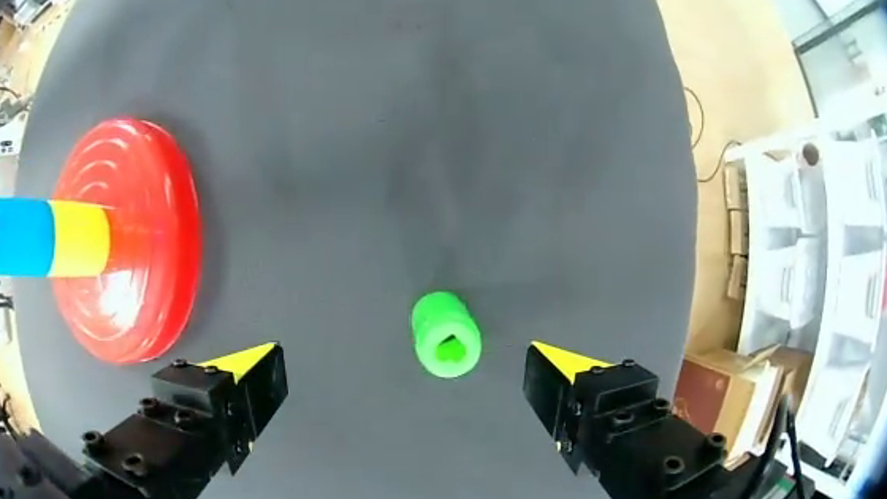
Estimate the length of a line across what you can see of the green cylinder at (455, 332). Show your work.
True span ≈ 2.4 cm
Edges: (413, 340), (478, 329)
Span in pixels = √((478 - 413)² + (340 - 329)²) = 66 px
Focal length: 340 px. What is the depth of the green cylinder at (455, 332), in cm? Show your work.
Distance from the camera = focal length × true span / span in pixels = 340 × 2.4 / 66 = 12.4 cm
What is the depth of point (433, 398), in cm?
16.7
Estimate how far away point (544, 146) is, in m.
0.169
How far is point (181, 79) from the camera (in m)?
0.173
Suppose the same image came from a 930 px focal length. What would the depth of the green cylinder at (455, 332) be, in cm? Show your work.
Distance from the camera = focal length × true span / span in pixels = 930 × 2.4 / 66 = 33.8 cm
